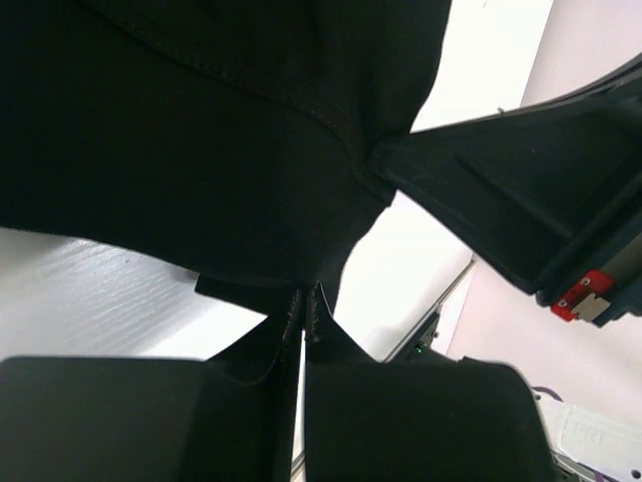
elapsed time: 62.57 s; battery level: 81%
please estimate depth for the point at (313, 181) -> 6.2 in or so.
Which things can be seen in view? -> Black fabric, dark gripper fingers, a pale surface, a dark device with a red part
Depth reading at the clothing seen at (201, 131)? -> 5.1 in.
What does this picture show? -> A tilted view past dark gripper fingers shows black fabric over a pale, shiny surface, with another dark device with a red part at the right.
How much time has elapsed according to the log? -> 62.57 s
